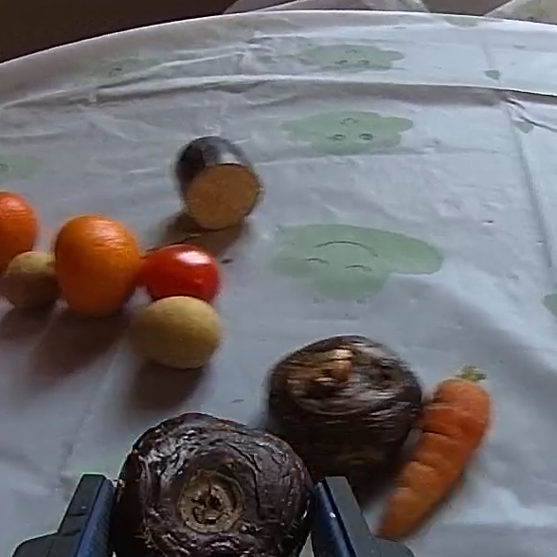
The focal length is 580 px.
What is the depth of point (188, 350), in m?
0.198
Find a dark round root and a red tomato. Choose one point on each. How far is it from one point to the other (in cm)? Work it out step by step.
Dark round root: pixel (212, 515), depth ≈ 10.8 cm
Red tomato: pixel (181, 272), depth ≈ 21.6 cm
Offset across the image ≈ 5.9 cm
Depth offset = 21.6 - 10.8 = 10.8 cm
Straight-line distance = sqrt(offset across the image^2 + depth offset^2) = sqrt(5.9^2 + 10.8^2) = 12.3 cm
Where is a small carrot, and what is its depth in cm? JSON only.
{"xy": [440, 444], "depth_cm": 15.4}
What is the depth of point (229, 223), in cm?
25.6
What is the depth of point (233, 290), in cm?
23.1
